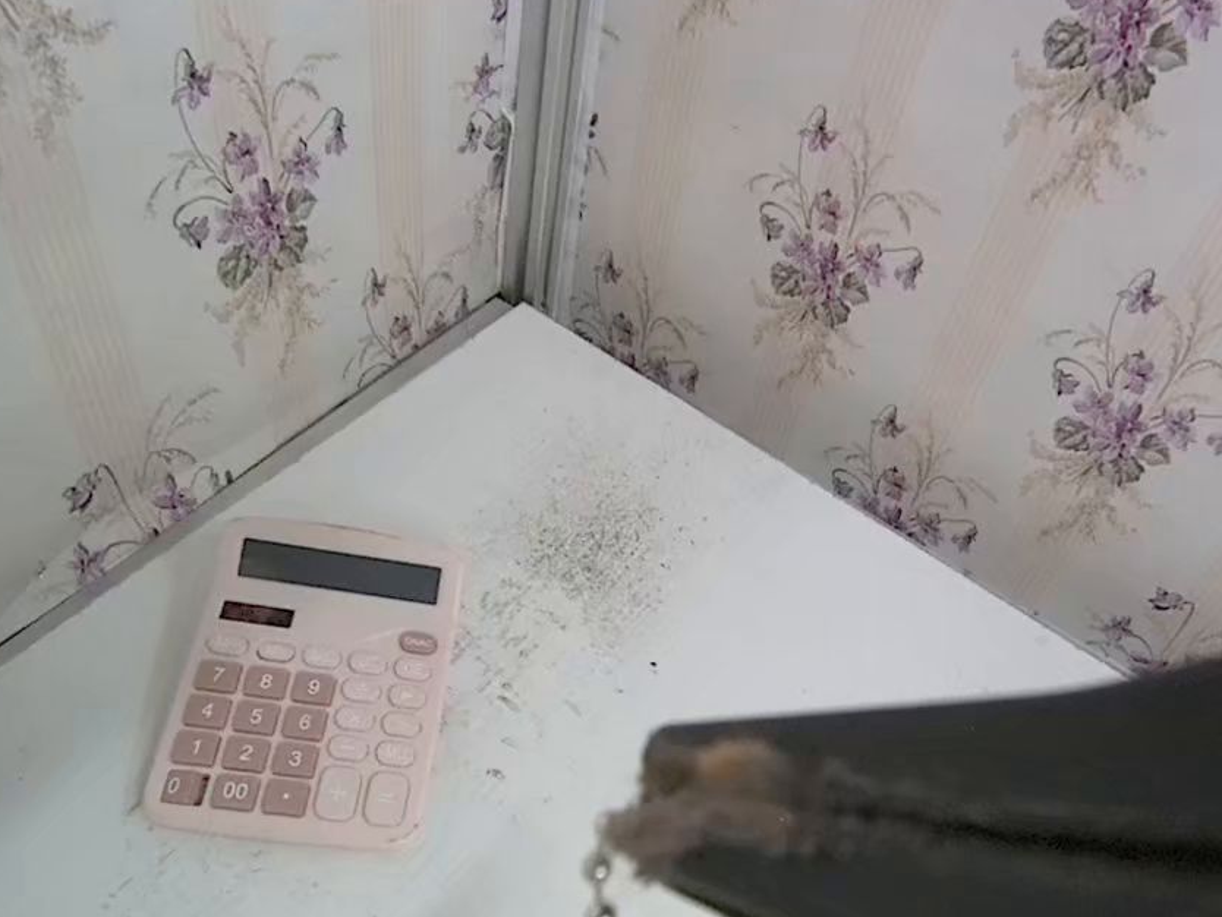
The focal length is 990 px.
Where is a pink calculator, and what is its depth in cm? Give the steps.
Position in the image: (295, 753)
Opposite edges: (279, 840), (331, 527)
Size in the image = √((331 - 279)² + (840 - 527)²) = 317 px
Actual size ≈ 14.6 cm
Depth = focal length × actual size / size in the image = 990 × 14.6 / 317 = 45.6 cm
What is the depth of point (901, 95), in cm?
56.5
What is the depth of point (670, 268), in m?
0.711
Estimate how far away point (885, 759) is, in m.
0.066
